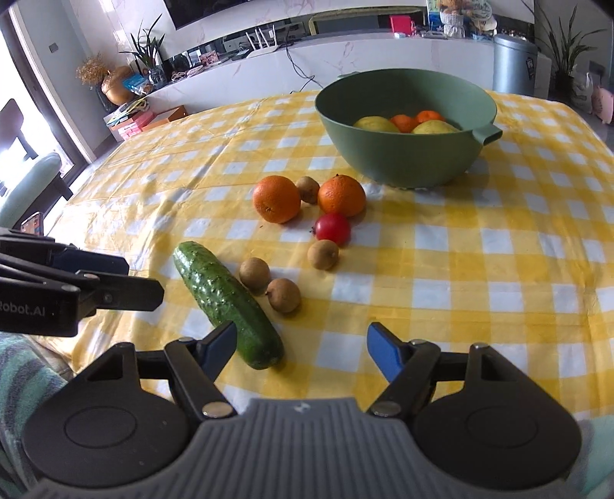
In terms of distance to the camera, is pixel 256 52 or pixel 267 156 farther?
pixel 256 52

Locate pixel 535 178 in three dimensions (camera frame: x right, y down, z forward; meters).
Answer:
(0.273, -0.094, 0.245)

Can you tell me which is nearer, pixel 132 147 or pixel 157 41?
pixel 132 147

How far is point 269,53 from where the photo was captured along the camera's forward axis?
4.617 ft

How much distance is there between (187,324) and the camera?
9.52 inches

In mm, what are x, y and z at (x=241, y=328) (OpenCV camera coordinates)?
(-42, 47, 189)

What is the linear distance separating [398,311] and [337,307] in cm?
4.7

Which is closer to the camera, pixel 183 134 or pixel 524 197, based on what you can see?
pixel 524 197

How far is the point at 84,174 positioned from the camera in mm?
2020

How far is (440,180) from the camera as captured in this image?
0.814 feet

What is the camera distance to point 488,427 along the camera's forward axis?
4.2cm

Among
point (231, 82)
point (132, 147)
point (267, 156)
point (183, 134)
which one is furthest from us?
point (231, 82)

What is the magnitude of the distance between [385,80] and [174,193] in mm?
332

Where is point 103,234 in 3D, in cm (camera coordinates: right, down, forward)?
(-32.0, -3.9, 38.3)

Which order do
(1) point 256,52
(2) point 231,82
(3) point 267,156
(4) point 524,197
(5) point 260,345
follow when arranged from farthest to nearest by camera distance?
1. (2) point 231,82
2. (1) point 256,52
3. (3) point 267,156
4. (4) point 524,197
5. (5) point 260,345

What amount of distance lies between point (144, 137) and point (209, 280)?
63.7 cm

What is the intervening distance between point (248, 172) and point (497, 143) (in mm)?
343

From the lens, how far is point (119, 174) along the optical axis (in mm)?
517

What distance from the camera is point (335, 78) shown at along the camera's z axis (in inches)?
57.79

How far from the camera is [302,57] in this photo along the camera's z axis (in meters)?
1.398

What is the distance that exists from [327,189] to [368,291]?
99 millimetres

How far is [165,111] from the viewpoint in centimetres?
185.9

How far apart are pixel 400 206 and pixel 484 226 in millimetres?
85
